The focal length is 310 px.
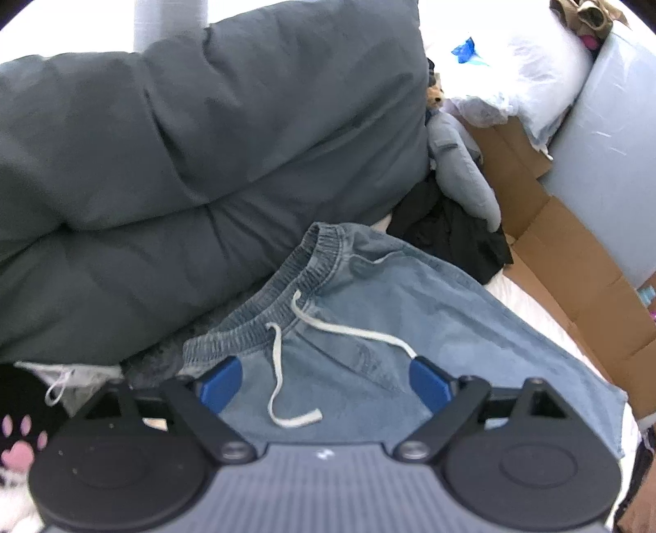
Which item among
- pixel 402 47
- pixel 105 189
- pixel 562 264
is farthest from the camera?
pixel 562 264

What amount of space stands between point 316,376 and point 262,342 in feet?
0.312

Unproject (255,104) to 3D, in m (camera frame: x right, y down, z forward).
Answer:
(-0.080, -0.206, 0.295)

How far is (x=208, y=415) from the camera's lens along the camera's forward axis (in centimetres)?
7.1

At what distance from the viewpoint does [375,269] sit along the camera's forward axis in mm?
538

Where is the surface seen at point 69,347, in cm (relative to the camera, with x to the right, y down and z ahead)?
(-31.3, 7.6, 26.3)

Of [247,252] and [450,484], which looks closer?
[450,484]

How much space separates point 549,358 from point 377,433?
0.438 metres

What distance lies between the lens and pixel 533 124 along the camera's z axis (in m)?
0.494

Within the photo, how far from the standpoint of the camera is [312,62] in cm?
30.8

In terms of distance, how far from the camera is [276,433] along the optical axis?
0.372 meters

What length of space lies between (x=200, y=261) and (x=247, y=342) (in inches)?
5.30

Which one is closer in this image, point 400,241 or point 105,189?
point 105,189

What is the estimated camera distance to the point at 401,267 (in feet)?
1.779

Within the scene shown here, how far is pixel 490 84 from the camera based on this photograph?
20.07 inches

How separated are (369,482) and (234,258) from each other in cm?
40.5

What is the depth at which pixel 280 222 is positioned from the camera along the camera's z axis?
1.443 feet

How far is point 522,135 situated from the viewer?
58.6 centimetres

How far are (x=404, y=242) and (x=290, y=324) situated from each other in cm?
25.2

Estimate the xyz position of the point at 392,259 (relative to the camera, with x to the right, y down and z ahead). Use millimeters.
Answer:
(123, -46, 545)

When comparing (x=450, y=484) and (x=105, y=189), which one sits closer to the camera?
(x=450, y=484)

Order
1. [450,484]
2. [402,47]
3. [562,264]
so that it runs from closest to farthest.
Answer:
[450,484]
[402,47]
[562,264]

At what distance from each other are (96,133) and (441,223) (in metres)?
0.576
